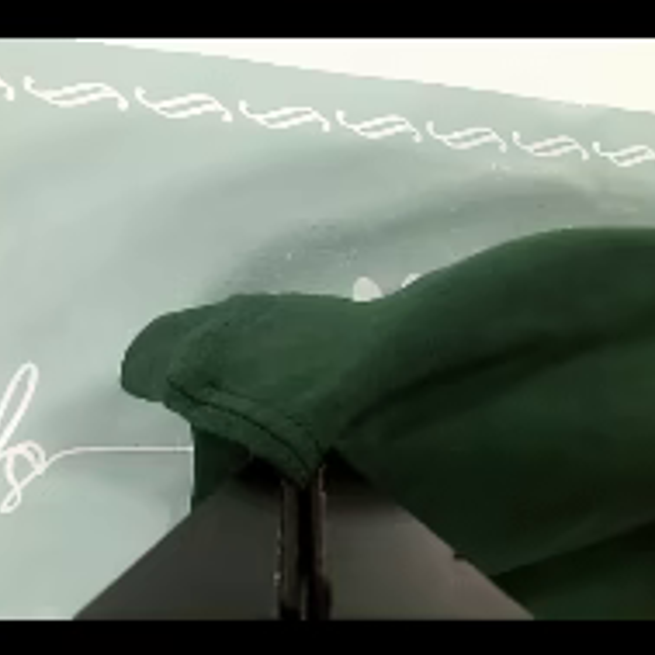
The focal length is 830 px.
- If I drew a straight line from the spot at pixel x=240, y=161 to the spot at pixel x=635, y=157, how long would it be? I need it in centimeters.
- 15 centimeters.
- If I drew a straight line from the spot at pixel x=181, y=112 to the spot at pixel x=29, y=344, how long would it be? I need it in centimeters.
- 9 centimeters.
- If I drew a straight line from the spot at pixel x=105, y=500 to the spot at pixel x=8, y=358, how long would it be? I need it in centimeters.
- 5 centimeters.
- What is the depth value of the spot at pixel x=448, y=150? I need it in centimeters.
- 30 centimeters.
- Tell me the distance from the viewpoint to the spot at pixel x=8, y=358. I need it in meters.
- 0.25 meters.
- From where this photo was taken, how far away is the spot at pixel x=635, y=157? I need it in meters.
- 0.32 meters.
